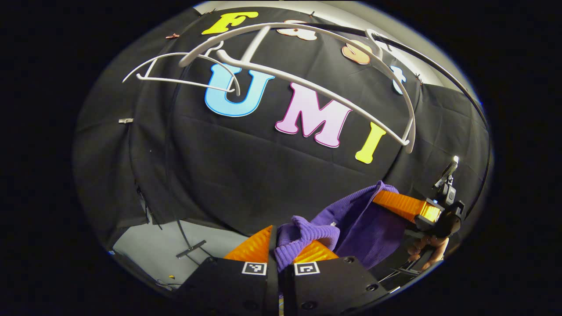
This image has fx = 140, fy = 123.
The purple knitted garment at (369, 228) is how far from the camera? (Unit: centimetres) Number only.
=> 12.8
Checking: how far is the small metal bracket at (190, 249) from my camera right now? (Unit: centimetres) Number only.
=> 61.0
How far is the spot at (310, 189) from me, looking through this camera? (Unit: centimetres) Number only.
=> 73.2
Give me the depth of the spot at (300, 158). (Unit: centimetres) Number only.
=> 67.0
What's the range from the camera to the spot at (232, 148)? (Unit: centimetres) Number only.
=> 63.4
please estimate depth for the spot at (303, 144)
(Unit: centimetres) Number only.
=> 64.6
